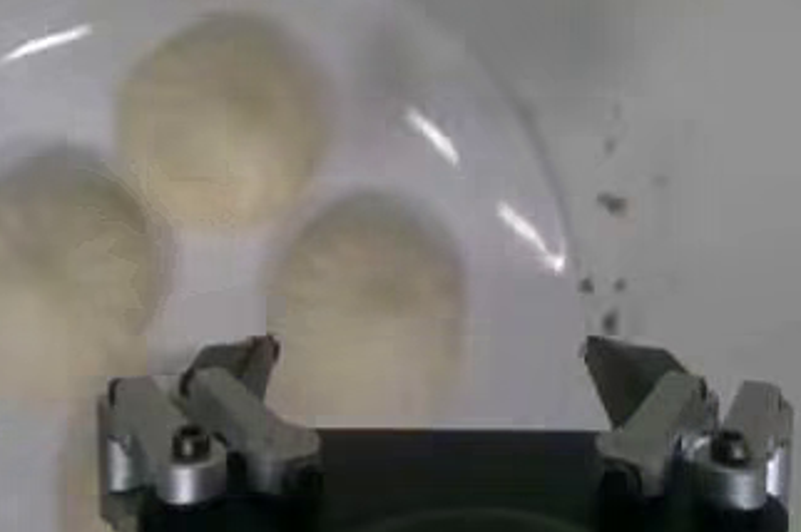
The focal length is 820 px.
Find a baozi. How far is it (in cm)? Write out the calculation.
Position in the image: (439, 371)
Edges: (269, 309), (463, 309)
Apparent size = 463 - 269 = 194 px
True size: about 7.9 cm
Depth = focal length * true size / apparent size = 820 * 7.9 / 194 = 33.4 cm
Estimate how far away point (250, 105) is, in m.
0.326
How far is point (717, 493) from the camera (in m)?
0.147
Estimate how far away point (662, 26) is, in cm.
38.1
